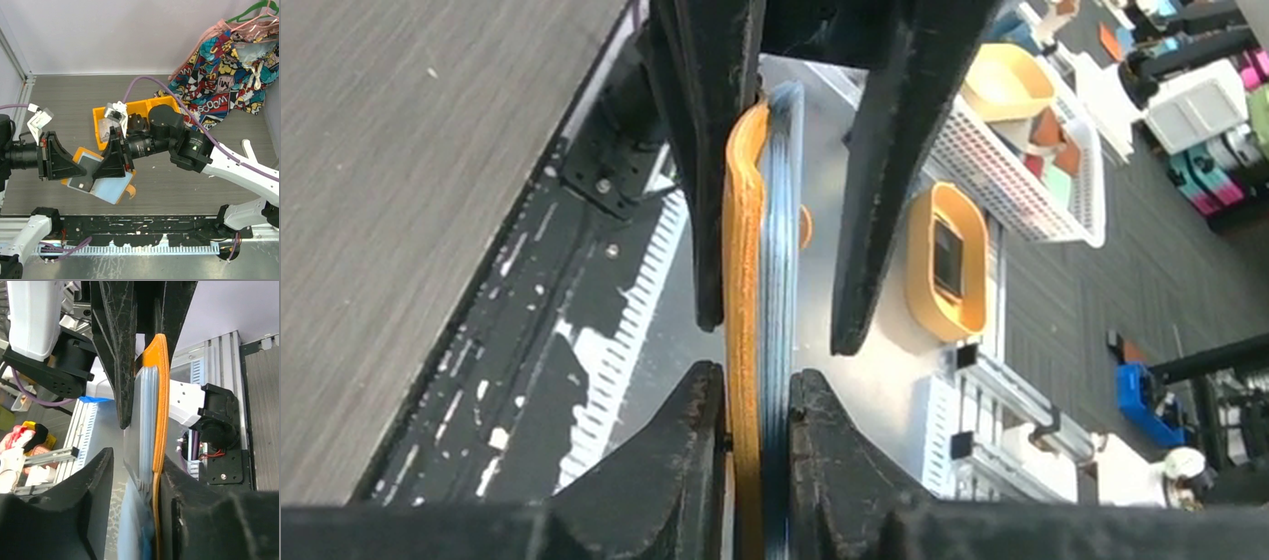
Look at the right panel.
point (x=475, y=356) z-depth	0.52 m
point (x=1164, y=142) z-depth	4.66 m
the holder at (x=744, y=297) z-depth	0.11 m
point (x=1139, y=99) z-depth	1.44 m
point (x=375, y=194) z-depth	0.51 m
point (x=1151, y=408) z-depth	3.34 m
